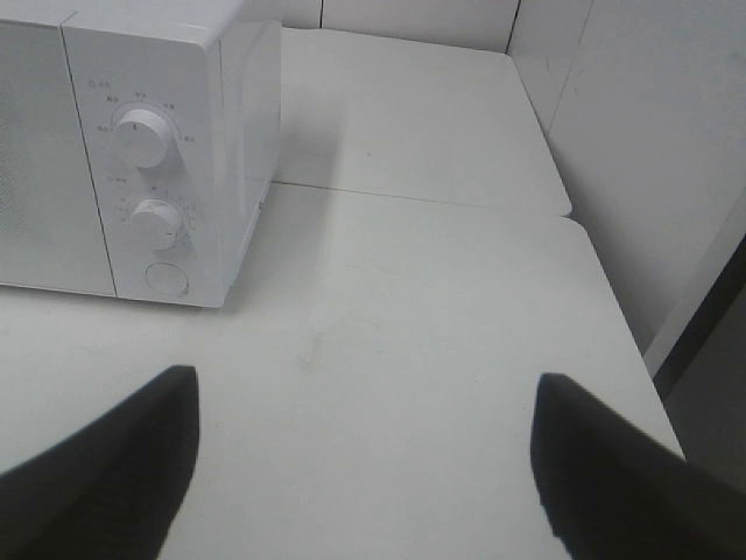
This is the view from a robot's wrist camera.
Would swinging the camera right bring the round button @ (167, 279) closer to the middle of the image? no
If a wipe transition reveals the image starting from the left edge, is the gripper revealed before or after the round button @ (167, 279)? after
